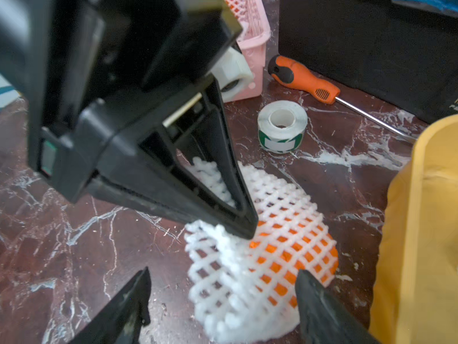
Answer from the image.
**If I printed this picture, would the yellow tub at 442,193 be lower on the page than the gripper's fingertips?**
No.

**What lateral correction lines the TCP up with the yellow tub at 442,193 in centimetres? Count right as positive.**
19.9

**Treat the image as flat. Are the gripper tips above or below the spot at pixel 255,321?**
Above.

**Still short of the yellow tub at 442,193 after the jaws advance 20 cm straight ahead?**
No.

